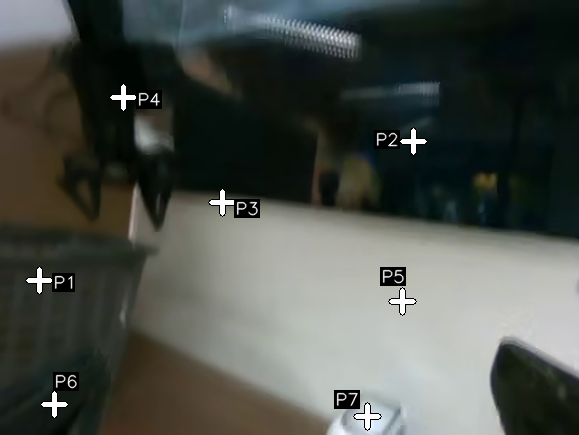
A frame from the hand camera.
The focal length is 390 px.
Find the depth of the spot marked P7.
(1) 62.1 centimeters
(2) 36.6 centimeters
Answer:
1
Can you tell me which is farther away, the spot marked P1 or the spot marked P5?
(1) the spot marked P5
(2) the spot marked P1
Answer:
1
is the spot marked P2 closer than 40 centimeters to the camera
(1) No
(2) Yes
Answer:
1
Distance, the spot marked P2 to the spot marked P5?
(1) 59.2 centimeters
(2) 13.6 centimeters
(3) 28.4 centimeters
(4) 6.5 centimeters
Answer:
3
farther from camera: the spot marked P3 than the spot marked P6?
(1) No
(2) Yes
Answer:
2
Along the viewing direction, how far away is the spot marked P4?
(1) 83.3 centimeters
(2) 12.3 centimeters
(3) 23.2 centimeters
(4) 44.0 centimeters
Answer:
4
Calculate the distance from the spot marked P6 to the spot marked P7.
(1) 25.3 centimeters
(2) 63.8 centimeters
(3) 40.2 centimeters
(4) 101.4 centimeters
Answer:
2
